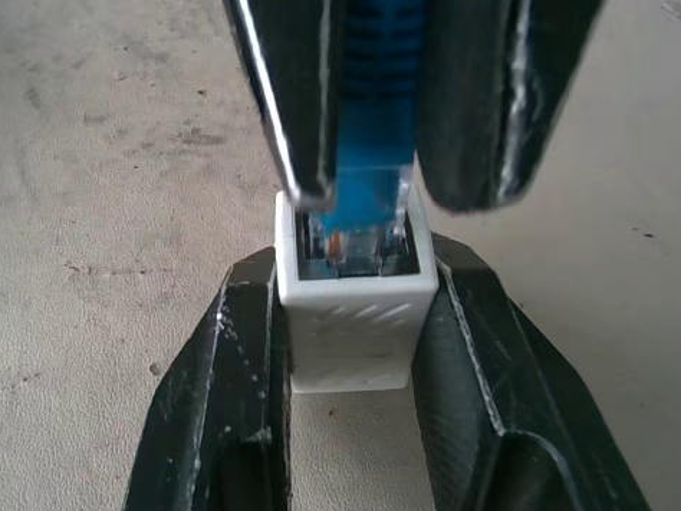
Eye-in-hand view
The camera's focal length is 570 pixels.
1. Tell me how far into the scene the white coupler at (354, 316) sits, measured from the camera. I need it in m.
0.077
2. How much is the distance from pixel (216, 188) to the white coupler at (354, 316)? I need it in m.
0.056
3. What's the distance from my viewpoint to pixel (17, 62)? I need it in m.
0.136
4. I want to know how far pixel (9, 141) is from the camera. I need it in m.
0.123
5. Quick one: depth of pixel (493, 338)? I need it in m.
0.067
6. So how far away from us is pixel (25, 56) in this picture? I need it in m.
0.137
